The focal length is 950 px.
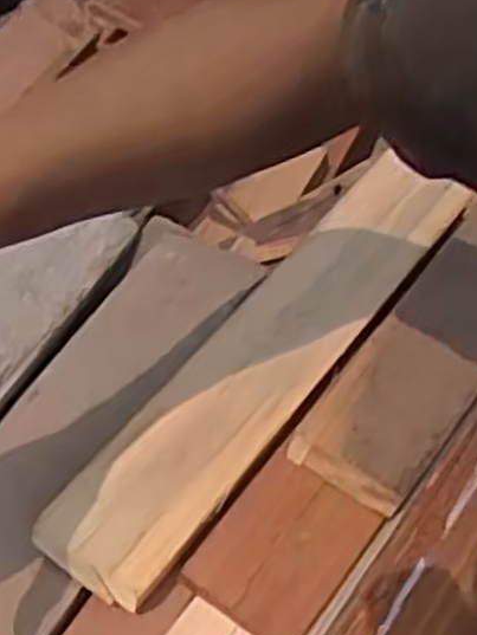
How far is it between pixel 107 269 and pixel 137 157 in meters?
0.285

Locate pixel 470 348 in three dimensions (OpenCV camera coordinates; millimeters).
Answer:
(148, 21, 628)

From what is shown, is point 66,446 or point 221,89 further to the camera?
point 66,446

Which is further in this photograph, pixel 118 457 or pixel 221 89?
pixel 118 457

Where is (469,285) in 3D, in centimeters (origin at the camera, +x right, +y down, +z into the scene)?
(15.4, -1.9, 66.4)

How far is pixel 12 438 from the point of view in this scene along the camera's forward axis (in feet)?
1.907

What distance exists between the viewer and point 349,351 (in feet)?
2.055

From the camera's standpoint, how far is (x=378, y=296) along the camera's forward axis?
2.187 ft

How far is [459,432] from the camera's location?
58.5cm

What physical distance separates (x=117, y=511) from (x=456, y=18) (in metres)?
0.294

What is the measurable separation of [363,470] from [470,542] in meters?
0.071

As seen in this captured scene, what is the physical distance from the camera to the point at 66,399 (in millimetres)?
605

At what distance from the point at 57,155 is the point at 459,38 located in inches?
6.30

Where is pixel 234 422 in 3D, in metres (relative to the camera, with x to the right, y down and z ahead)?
(-0.002, 0.064, 0.576)

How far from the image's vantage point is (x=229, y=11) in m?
0.419

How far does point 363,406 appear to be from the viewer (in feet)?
1.889

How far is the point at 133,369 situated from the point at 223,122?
260 millimetres

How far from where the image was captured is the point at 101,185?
0.394 metres

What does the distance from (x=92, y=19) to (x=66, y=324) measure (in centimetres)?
25.8

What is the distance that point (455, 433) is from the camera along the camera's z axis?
58.3 centimetres
